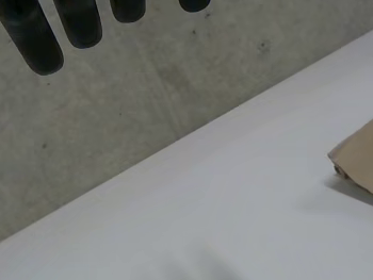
Relative to the camera, pixel 177,30 sits at a depth of 69.9 centimetres.
The camera sees pixel 78,85 at a depth of 65.5 centimetres.
Looking through the camera, pixel 106,49 is about 66.5 centimetres away.
Pixel 192,48 has a depth from the camera of 70.9 centimetres.
In this image, the depth of pixel 315,222 is roughly 38.3 centimetres.
In this image, the depth of pixel 24,184 is roughly 63.8 centimetres.
From the lens, pixel 34,203 is about 64.3 centimetres away.
